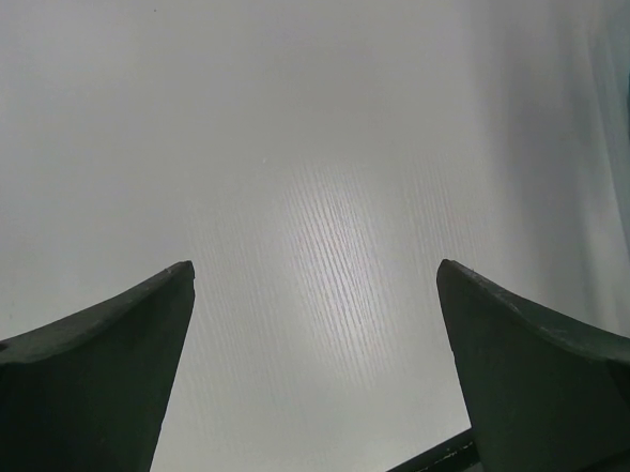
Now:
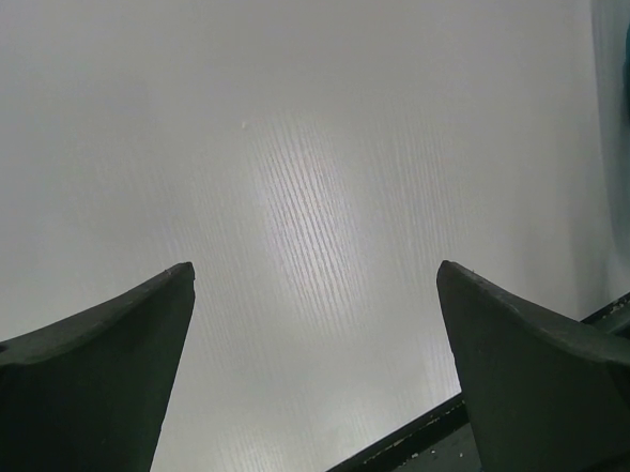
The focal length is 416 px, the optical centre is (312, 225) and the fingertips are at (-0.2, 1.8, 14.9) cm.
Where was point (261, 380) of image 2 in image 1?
[276, 396]
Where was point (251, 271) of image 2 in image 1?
[269, 291]
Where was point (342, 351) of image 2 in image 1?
[355, 373]
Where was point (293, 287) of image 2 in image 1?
[307, 308]
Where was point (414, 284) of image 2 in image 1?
[424, 310]
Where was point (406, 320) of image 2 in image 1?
[418, 346]
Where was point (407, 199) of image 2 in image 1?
[415, 229]
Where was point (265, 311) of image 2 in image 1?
[281, 330]
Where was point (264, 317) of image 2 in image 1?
[280, 335]
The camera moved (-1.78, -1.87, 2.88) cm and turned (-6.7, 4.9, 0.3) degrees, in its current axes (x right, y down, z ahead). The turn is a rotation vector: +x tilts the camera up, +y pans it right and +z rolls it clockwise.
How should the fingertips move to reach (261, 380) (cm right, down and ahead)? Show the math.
Same point in image 1: (276, 396)
Lens distortion: small
Corrected for the turn = (276, 396) rotated by (6.7, -4.9, -0.3) degrees = (243, 343)
Shift in y = 343 - 380 = -37 px
Pixels from centre = 343 - 225 = 118 px
Depth = (focal length * move down - pixels from centre * move ahead) / shift = (416 * (-1.87) - 118 * 2.88) / (-37) = (-777.92 - 339.84) / (-37) = -1117.76 / (-37) = 30.2 cm
Right of the camera = (x - centre x) * depth / focal length = (261 - 312) * 30.2 / 416 = -3.7 cm
Down from the camera = (y - centre y) * depth / focal length = (380 - 225) * 30.2 / 416 = 11.3 cm
Offset = (right, down, depth) - fingertips = (-3.7, 11.3, 30.2) - (-0.2, 1.8, 14.9) = (-3.5, 9.5, 15.3) cm
Between the fingers? no
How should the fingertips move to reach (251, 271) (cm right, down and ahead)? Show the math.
Same point in image 1: (269, 291)
Lens distortion: small
Corrected for the turn = (269, 291) rotated by (6.7, -4.9, -0.3) degrees = (234, 243)
Shift in y = 243 - 271 = -28 px
Pixels from centre = 243 - 225 = 18 px
Depth = (focal length * move down - pixels from centre * move ahead) / shift = (416 * (-1.87) - 18 * 2.88) / (-28) = (-777.92 - 51.84) / (-28) = -829.76 / (-28) = 29.6 cm
Right of the camera = (x - centre x) * depth / focal length = (251 - 312) * 29.6 / 416 = -4.3 cm
Down from the camera = (y - centre y) * depth / focal length = (271 - 225) * 29.6 / 416 = 3.3 cm
Offset = (right, down, depth) - fingertips = (-4.3, 3.3, 29.6) - (-0.2, 1.8, 14.9) = (-4.1, 1.5, 14.7) cm
Between the fingers? no
